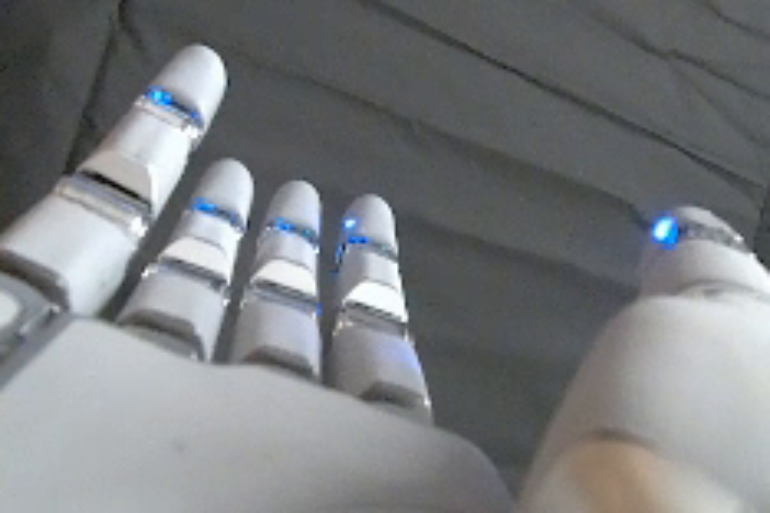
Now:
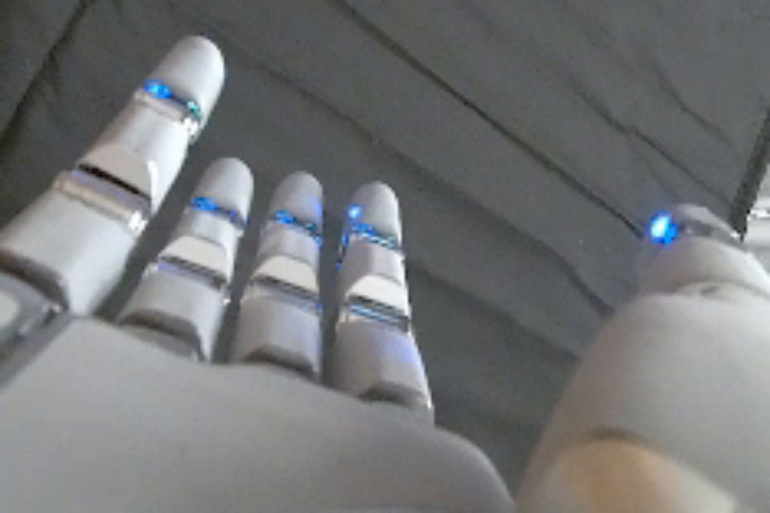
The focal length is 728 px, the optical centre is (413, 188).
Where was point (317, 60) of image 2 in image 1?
[343, 57]
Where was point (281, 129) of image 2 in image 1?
[319, 134]
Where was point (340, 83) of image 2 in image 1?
[369, 75]
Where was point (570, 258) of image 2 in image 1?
[628, 197]
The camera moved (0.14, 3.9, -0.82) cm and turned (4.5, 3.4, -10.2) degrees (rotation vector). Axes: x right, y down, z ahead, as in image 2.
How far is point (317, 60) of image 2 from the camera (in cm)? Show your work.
Match in image 1: (343, 57)
Lens distortion: small, but non-square pixels can throw off triangulation
Estimated depth ≈ 70.9 cm
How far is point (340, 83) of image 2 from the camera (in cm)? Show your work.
Match in image 1: (369, 75)
Lens distortion: small, but non-square pixels can throw off triangulation
Estimated depth ≈ 72.2 cm
